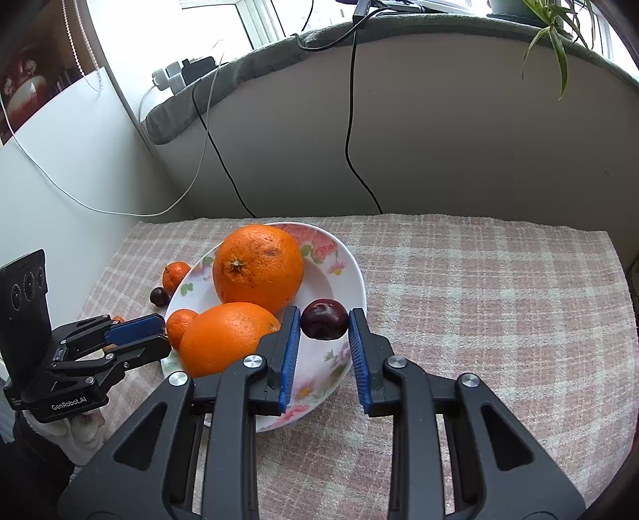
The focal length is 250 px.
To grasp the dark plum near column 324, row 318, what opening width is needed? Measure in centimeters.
2.3 cm
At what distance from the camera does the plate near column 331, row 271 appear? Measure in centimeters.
18.5 cm
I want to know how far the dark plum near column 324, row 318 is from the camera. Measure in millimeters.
112 mm
